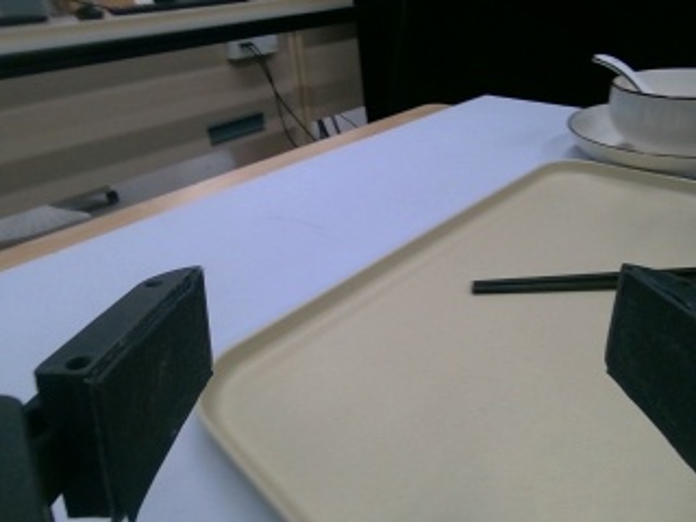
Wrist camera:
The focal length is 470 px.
The distance separating the tray seen at 386,368 and the chopsticks seen at 549,283 is roughly 11.4 cm.
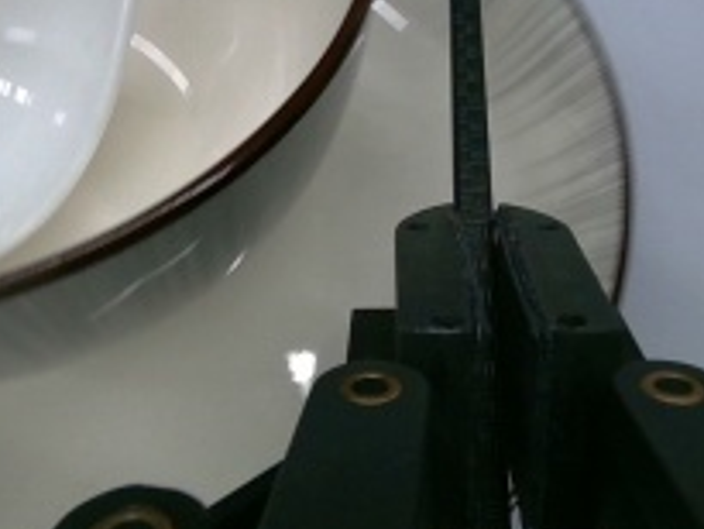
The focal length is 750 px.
The distance separating the spot at 564,321 and the thin black chopstick seen at 465,18 is roughly 7.0 cm.
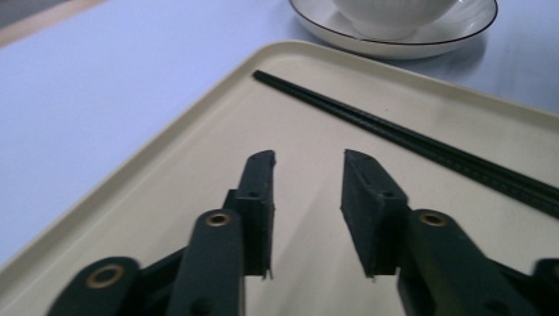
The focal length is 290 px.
The distance separating the spot at 284,36 and the chopsticks seen at 409,138 is roughly 15.7 cm.
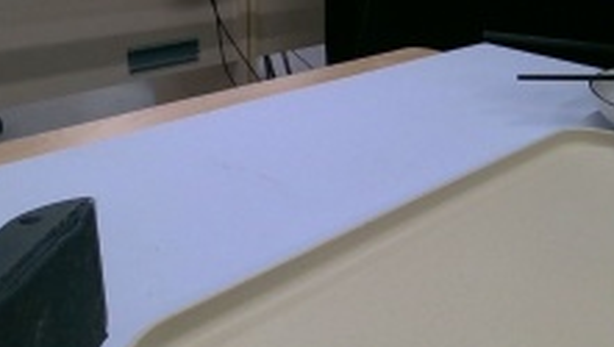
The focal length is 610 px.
The distance separating the spot at 529,273 and the tray seen at 545,217 is roughly 6.0 cm.
